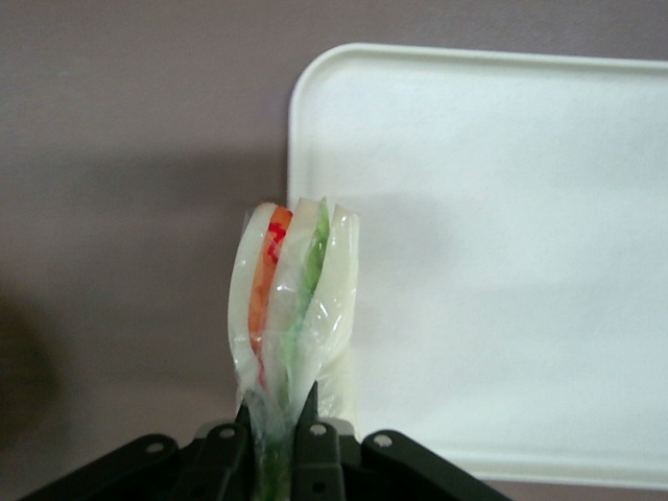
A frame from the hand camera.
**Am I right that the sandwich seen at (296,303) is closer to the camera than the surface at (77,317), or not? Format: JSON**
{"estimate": true}

